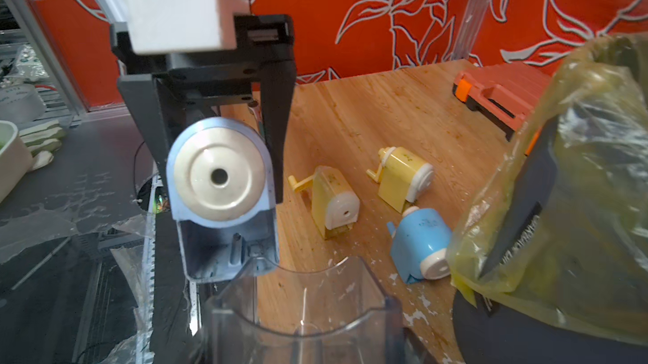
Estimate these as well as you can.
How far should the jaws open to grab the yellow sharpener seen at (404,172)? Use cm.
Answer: 7.3
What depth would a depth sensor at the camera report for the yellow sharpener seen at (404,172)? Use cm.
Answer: 43.4
